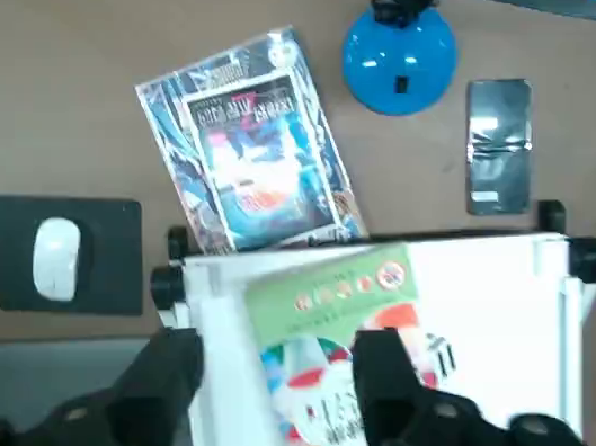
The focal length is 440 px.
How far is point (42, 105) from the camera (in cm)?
56.6
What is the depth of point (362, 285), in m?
0.437
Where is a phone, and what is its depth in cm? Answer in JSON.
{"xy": [499, 148], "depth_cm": 54.1}
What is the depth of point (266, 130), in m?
0.536
